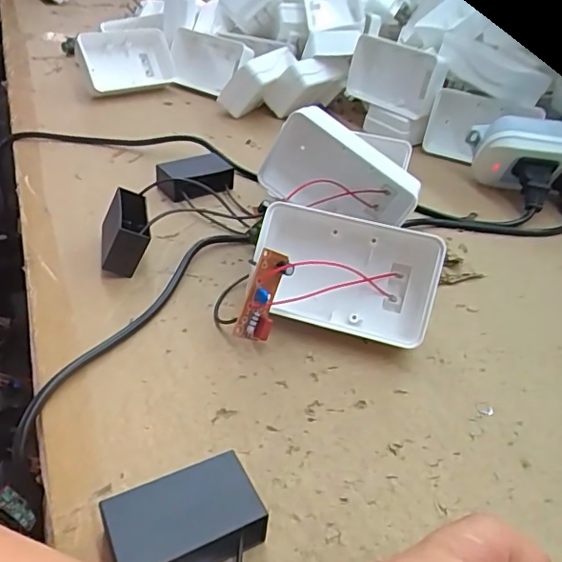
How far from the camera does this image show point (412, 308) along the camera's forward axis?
0.28 meters

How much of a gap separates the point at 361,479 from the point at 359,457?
0.01 m

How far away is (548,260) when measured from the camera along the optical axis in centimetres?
34.9

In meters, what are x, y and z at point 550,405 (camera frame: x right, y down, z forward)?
(0.125, 0.058, 0.247)

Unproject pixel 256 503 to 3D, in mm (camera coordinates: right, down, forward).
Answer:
(-8, 74, 178)

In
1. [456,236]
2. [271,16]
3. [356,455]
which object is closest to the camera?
[356,455]

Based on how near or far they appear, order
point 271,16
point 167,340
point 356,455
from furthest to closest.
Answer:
point 271,16 > point 167,340 > point 356,455

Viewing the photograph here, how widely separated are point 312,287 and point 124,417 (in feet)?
0.35

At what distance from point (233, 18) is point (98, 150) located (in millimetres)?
244

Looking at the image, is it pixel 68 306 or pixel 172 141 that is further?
pixel 172 141

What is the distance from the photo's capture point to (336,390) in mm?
246

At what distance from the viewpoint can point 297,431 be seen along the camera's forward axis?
225 mm

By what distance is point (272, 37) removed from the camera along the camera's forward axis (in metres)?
0.57

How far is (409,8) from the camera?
595 millimetres

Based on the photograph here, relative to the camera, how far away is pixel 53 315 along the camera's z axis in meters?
0.27

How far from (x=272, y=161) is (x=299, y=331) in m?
0.12

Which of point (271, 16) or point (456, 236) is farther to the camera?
point (271, 16)

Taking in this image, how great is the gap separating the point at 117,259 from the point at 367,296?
0.448 feet

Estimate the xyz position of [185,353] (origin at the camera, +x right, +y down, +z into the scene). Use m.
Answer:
(-0.046, 0.035, 0.256)

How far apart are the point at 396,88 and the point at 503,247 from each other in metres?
0.20

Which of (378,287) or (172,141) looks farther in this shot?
(172,141)

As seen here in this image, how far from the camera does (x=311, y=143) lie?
0.32 m

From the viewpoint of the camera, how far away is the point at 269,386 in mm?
244
